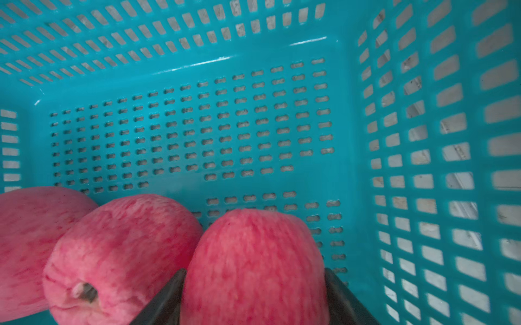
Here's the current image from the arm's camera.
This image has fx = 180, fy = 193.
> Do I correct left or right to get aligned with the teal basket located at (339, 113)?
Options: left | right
right
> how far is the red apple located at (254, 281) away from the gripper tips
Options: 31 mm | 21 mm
31 mm
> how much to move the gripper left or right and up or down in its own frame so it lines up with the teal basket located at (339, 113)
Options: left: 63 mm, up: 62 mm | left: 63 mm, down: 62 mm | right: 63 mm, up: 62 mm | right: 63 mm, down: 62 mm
right: 63 mm, up: 62 mm
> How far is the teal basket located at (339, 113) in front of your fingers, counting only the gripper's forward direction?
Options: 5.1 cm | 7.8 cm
7.8 cm
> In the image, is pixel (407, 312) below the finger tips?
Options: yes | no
yes
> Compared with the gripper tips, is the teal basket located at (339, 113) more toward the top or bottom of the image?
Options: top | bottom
top
